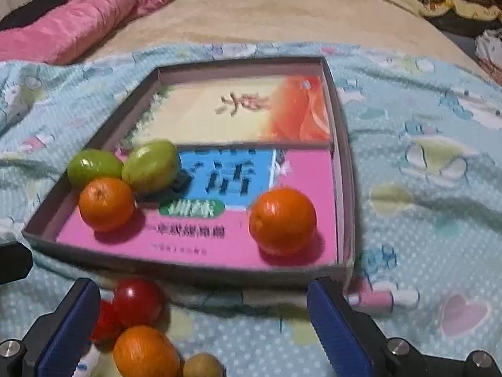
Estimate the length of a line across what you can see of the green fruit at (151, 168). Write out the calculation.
Actual size ≈ 3.8 cm
Edge pixels: (140, 145), (162, 189)
Size in the image = √((162 - 140)² + (189 - 145)²) = 49 px
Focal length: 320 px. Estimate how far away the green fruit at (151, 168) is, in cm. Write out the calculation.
Depth = focal length × actual size / size in the image = 320 × 3.8 / 49 = 24.8 cm
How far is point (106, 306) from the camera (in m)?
0.181
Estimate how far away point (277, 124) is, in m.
0.285
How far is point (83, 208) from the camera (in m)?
0.220
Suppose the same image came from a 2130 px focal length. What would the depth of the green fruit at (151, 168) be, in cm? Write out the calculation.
Depth = focal length × actual size / size in the image = 2130 × 3.8 / 49 = 165.2 cm
